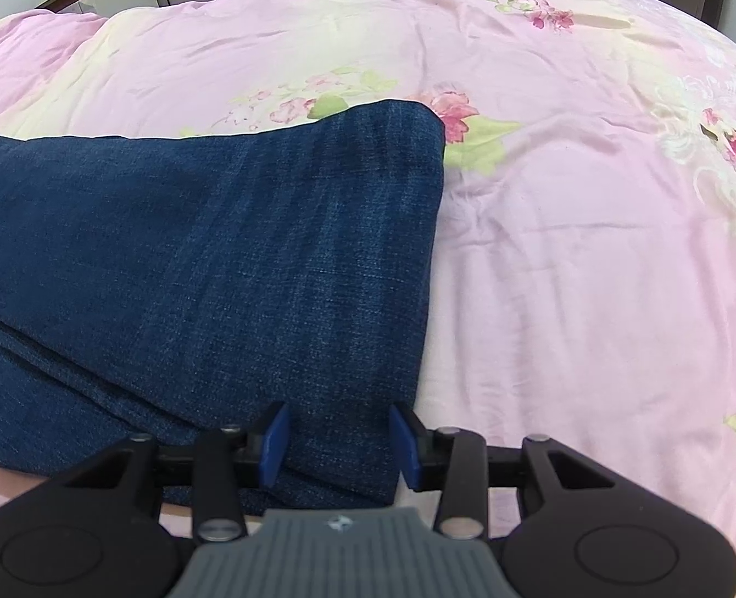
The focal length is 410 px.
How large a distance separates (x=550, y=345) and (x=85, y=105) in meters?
0.55

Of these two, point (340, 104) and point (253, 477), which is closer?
point (253, 477)

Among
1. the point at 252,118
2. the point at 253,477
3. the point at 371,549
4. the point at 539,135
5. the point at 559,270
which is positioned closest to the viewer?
the point at 371,549

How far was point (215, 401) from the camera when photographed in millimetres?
154

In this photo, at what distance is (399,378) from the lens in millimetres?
150

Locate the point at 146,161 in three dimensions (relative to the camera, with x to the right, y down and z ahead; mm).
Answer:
(-158, -101, 255)

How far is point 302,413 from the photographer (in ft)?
0.47

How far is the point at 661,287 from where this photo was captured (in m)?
0.19

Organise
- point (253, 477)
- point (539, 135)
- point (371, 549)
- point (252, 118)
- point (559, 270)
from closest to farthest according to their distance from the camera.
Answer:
point (371, 549), point (253, 477), point (559, 270), point (539, 135), point (252, 118)

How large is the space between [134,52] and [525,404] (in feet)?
2.09

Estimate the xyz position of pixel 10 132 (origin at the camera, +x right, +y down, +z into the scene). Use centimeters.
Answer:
(-50.0, -24.6, 38.0)

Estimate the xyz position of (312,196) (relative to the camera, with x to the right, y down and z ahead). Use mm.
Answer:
(-30, -56, 219)

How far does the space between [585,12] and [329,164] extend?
0.50m

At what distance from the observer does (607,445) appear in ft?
0.48

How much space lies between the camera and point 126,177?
24.8cm

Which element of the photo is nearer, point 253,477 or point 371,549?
point 371,549

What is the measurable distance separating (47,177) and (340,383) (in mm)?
306

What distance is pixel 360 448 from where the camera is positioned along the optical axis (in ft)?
0.45

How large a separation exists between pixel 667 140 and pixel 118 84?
0.60m

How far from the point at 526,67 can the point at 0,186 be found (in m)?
0.50

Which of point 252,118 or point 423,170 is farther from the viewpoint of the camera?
point 252,118

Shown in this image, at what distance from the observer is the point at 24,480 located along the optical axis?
0.486ft

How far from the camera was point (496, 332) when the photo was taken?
0.589 feet
